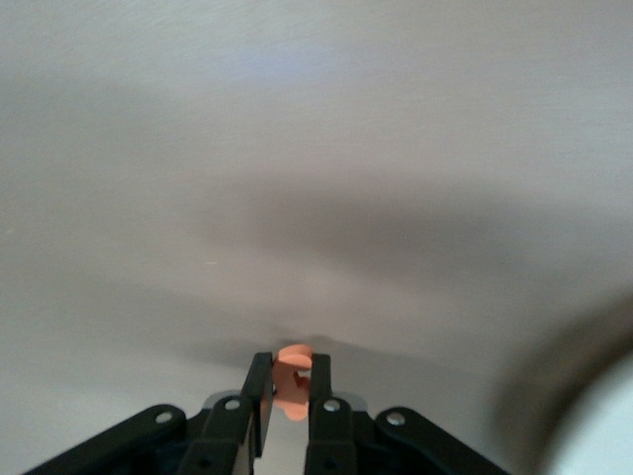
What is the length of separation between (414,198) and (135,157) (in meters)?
0.12

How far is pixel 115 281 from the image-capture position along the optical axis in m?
0.17

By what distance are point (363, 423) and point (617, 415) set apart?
5.52 inches

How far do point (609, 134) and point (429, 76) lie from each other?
0.242ft

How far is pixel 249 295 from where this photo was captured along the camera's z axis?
0.565 ft

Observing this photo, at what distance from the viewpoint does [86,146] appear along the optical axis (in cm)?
15.6

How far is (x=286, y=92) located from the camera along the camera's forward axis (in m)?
0.15

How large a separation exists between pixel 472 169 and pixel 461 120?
0.02 metres

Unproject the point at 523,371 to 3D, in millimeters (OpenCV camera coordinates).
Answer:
(95, 62, 177)

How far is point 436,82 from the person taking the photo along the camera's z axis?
14.4cm

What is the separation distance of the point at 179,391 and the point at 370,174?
0.460ft

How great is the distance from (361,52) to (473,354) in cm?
13.9

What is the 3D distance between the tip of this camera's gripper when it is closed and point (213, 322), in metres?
0.05

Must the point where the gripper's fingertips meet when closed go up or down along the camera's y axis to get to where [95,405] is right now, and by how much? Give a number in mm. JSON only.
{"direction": "down", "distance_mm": 25}

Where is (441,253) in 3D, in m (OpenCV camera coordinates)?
(0.052, 0.006, 0.163)

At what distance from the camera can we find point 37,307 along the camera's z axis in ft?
0.59

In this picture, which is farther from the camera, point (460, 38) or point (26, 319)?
point (26, 319)

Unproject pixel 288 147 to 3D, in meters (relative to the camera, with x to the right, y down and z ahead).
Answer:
(-0.012, -0.036, 0.153)

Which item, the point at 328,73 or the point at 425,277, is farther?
the point at 425,277

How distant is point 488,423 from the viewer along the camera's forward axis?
0.19 metres

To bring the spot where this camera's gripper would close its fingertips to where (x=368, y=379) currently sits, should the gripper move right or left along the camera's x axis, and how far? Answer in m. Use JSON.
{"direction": "right", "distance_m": 0.034}

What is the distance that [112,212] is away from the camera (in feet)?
0.54

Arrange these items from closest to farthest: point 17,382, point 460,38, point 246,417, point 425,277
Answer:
point 246,417, point 460,38, point 425,277, point 17,382

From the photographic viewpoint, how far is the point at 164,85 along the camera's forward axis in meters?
0.15

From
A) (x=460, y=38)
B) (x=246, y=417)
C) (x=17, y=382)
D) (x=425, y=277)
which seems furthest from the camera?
(x=17, y=382)

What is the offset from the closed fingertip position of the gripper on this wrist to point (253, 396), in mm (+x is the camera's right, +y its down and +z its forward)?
(-11, -8, -37)

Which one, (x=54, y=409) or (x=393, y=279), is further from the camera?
(x=54, y=409)
